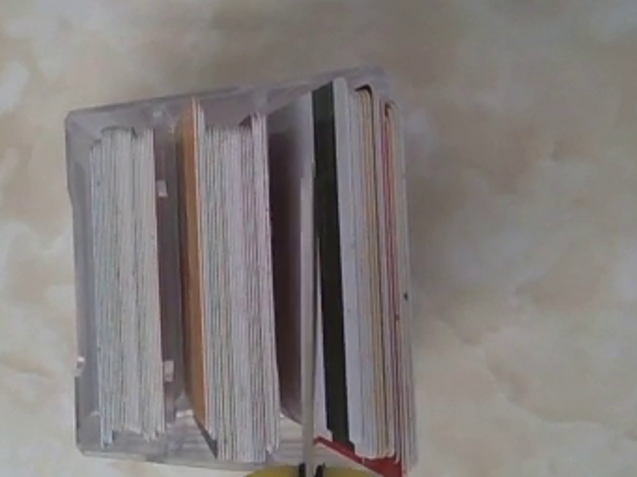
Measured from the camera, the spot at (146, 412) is 19.5 centimeters away.
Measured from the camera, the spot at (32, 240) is 27.3 centimeters away.
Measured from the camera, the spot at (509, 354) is 23.4 centimeters away.
